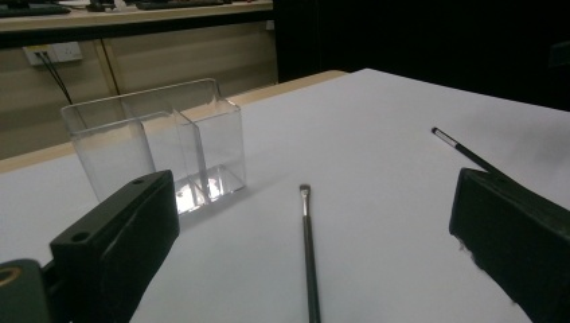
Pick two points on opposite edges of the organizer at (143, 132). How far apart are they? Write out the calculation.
Real size ≈ 12.4 cm
Edge pixels: (83, 167), (242, 136)
Apparent size = √((242 − 83)² + (167 − 136)²) = 162 px
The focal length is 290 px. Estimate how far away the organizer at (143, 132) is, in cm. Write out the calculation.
Distance from the camera = focal length × real size ÷ apparent size = 290 × 12.4 ÷ 162 = 22.2 cm
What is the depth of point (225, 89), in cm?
178.6
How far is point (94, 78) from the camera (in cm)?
127.6
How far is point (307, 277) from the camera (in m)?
0.209
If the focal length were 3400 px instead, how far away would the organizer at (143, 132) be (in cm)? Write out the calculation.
Distance from the camera = focal length × real size ÷ apparent size = 3400 × 12.4 ÷ 162 = 260.2 cm
